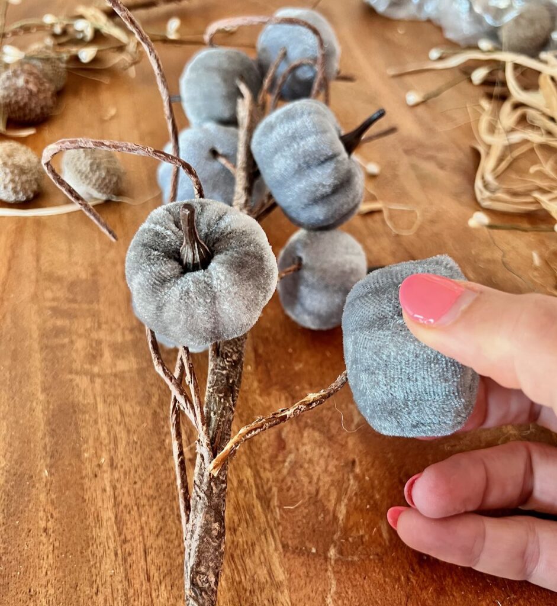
> Is the point at (464, 474) farther from the camera than the acorn cap at (93, 173), or is it the other way around? Answer in a sentence.
The acorn cap at (93, 173) is more distant.
> Need to know the nearer one: the point at (519, 106) or the brown twisted stem at (109, 148). Answer in a sentence.
It's the brown twisted stem at (109, 148).
> Is it the case that the point at (43, 92) lies farther from the camera than the point at (89, 445)? Write 1 for yes and 0 for no.
1
